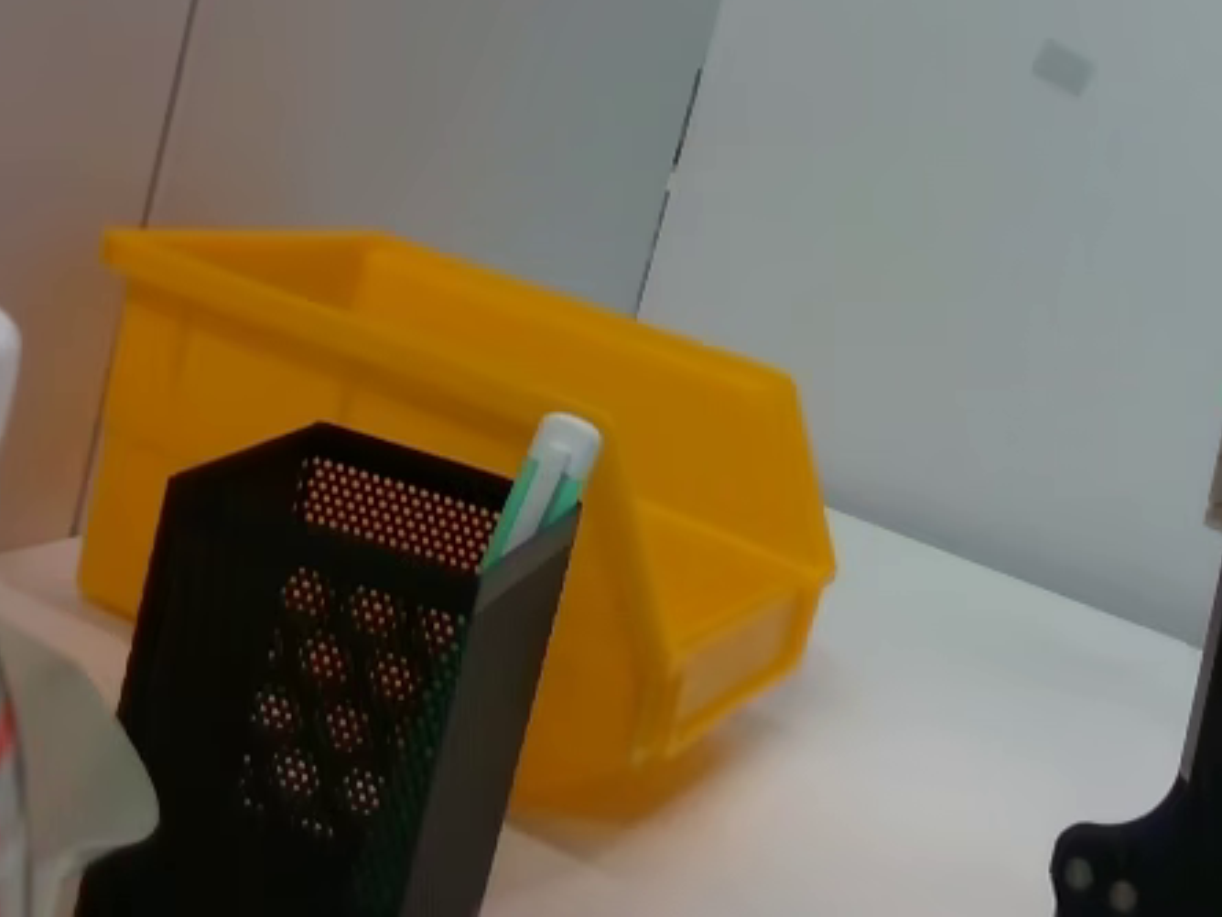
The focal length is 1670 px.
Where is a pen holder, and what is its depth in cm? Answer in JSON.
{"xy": [330, 671], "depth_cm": 34.9}
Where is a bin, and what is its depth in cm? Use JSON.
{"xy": [256, 333], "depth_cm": 50.3}
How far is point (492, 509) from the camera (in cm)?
41.1
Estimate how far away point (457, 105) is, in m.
0.732
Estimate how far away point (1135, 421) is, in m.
0.877
